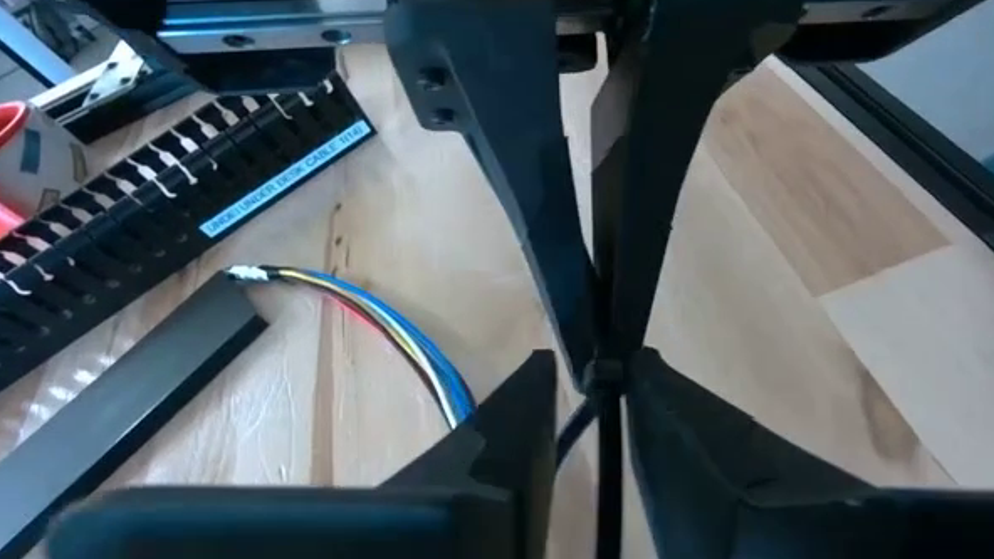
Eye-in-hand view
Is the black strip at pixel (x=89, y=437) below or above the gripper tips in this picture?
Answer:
below
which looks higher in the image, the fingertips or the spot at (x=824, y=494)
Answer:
the fingertips
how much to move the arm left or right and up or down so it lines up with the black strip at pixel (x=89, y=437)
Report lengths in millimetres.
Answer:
left: 207 and down: 90
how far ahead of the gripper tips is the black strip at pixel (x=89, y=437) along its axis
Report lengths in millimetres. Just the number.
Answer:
102
